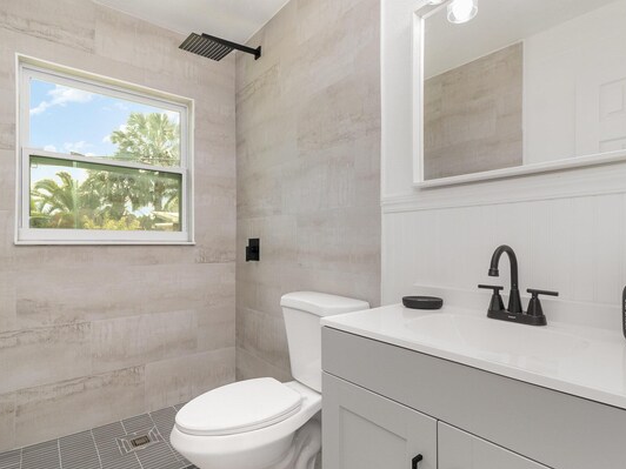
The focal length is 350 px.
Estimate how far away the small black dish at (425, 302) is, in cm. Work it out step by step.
Opposite edges: (402, 302), (443, 303)
True size ≈ 14.4 cm
Size in pixels = √((443 − 402)² + (303 − 302)²) = 41 px
Distance = focal length × true size ÷ size in pixels = 350 × 14.4 ÷ 41 = 122.9 cm
